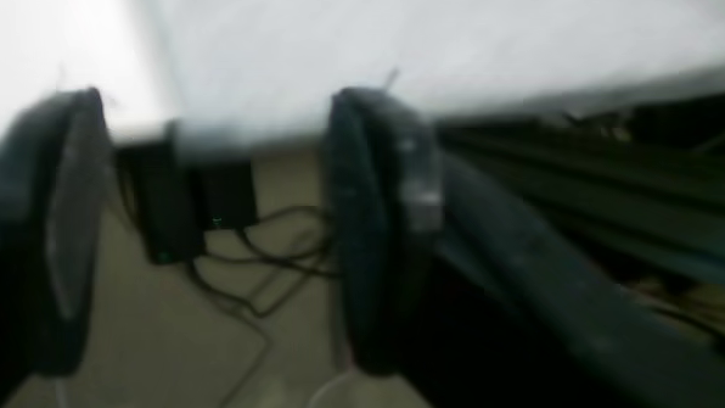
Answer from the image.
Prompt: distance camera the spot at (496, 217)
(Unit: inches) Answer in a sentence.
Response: The distance from the camera to the spot at (496, 217) is 3.2 inches.

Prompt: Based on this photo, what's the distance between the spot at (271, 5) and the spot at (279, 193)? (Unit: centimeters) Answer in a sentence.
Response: The estimated distance from the spot at (279, 193) to the spot at (271, 5) is 75.1 centimeters.

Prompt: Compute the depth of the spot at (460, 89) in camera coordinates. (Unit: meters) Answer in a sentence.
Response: Relative to the camera, the spot at (460, 89) sits at a depth of 0.196 meters.

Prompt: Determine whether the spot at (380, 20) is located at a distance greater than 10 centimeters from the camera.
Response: Yep.

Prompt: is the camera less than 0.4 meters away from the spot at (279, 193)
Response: Nope.

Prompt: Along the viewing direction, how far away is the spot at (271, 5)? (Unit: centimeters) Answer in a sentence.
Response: From the viewpoint of this photo, the spot at (271, 5) is 17.1 centimeters away.

